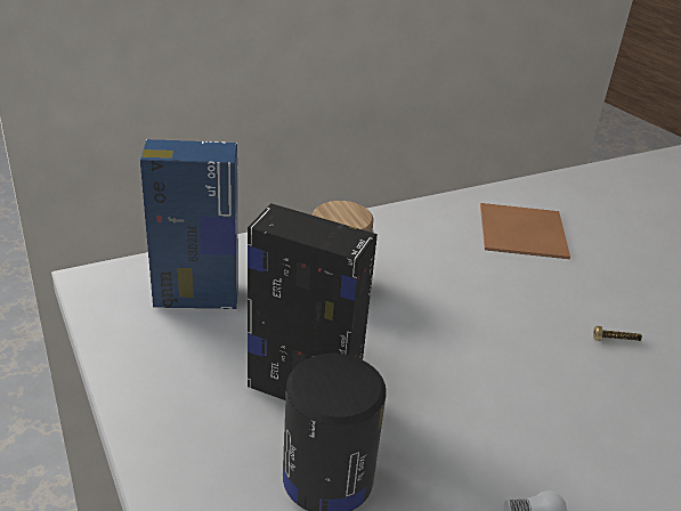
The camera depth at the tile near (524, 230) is 0.972 m.
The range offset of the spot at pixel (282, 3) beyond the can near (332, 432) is 0.475 m.
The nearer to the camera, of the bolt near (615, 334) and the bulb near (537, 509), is the bulb.
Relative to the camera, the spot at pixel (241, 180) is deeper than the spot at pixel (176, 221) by 0.411 m.
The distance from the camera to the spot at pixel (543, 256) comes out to 0.937 m.
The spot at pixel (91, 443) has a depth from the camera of 1.326 m.
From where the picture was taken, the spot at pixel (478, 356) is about 0.789 m away.
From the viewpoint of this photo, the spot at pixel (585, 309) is 0.861 m away.
